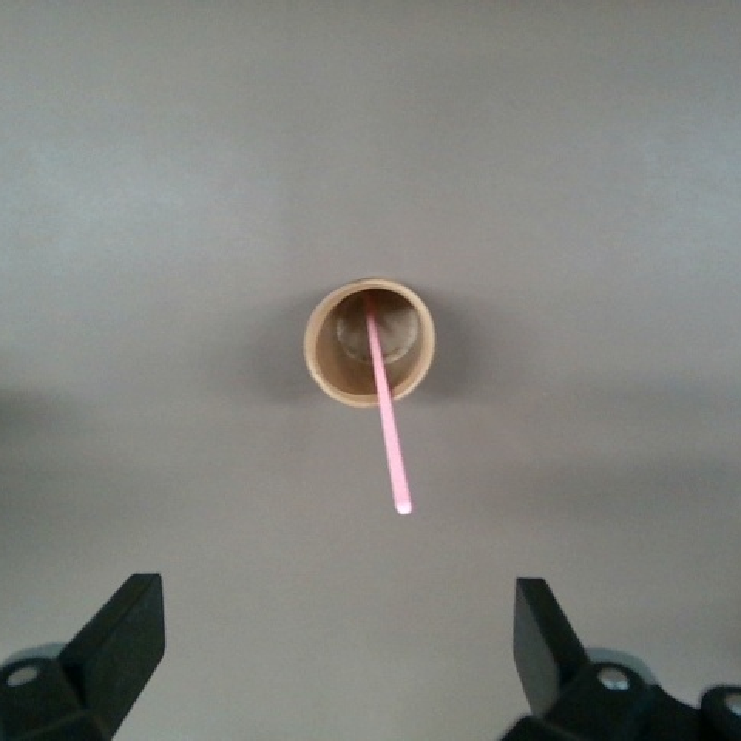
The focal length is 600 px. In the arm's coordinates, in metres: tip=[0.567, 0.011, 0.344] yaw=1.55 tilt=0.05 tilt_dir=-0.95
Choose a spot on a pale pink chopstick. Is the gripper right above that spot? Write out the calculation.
Pale pink chopstick: at (395, 459)
Where the gripper would land: (381, 385)
Offset right in the picture ~ 0.013 m
Offset up in the picture ~ -0.009 m
Picture right, in the arm's axes = (cos(yaw), sin(yaw)) = (cos(1.55), sin(1.55)) = (0.021, 1.000)
Picture up, in the arm's axes = (-sin(yaw), cos(yaw)) = (-1.000, 0.021)
Move = offset right * picture right + offset up * picture up = 0.013 * (0.021, 1.000) + (-0.009) * (-1.000, 0.021) = (0.009, 0.013) m
Target = tip + move = (0.567, 0.011) + (0.009, 0.013) = (0.576, 0.024) m
Length of the move = sqrt(0.009**2 + 0.013**2) = 0.016 m
Lined up (within 0.02 m)? 0.016 < 0.02, so yes
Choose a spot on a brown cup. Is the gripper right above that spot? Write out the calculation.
Brown cup: at (343, 382)
Where the gripper would land: (381, 385)
Offset right in the picture ~ -0.022 m
Offset up in the picture ~ 0.020 m
Picture right, in the arm's axes = (cos(yaw), sin(yaw)) = (cos(1.55), sin(1.55)) = (0.021, 1.000)
Picture up, in the arm's axes = (-sin(yaw), cos(yaw)) = (-1.000, 0.021)
Move = offset right * picture right + offset up * picture up = -0.022 * (0.021, 1.000) + 0.020 * (-1.000, 0.021) = (-0.020, -0.022) m
Target = tip + move = (0.567, 0.011) + (-0.020, -0.022) = (0.547, -0.011) m
Length of the move = sqrt((-0.020)**2 + (-0.022)**2) = 0.030 m
Lined up (within 0.02 m)? 0.030 >= 0.02, so no
